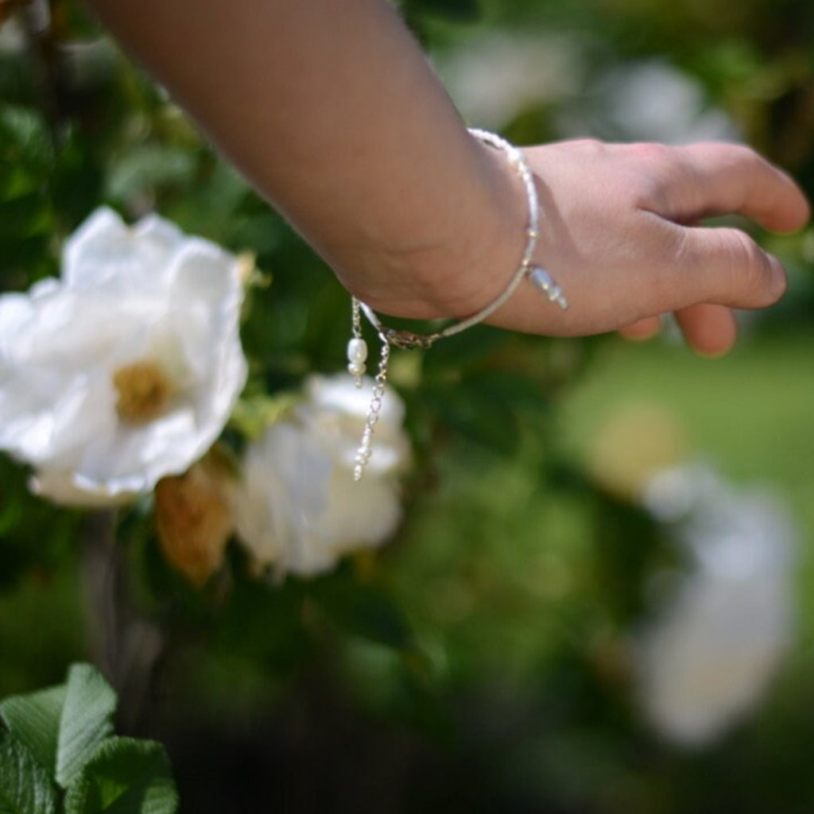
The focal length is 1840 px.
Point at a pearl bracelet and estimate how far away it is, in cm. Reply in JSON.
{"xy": [460, 326], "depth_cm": 48.0}
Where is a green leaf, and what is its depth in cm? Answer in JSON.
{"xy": [82, 719], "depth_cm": 46.7}
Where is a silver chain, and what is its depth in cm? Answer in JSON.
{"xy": [373, 412], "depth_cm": 50.5}
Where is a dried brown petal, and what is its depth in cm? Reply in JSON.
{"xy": [196, 517], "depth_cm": 51.9}
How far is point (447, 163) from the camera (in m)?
0.444
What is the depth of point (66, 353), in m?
0.519
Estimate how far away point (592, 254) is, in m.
0.472
